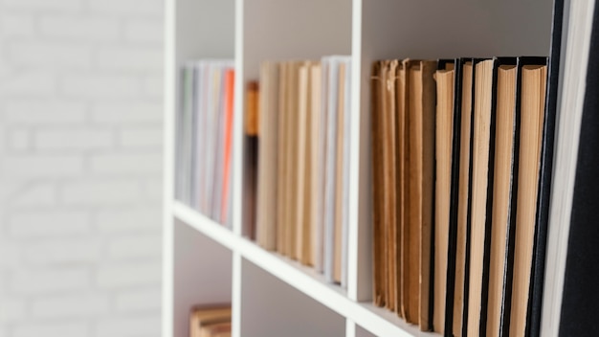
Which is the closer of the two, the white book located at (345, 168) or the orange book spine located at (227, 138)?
The white book.
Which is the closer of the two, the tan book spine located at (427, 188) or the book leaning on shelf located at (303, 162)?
The tan book spine.
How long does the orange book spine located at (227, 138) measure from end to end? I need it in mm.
Approx. 189 millimetres.
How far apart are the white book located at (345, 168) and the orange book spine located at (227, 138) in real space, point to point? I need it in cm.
Approx. 38.3 centimetres.
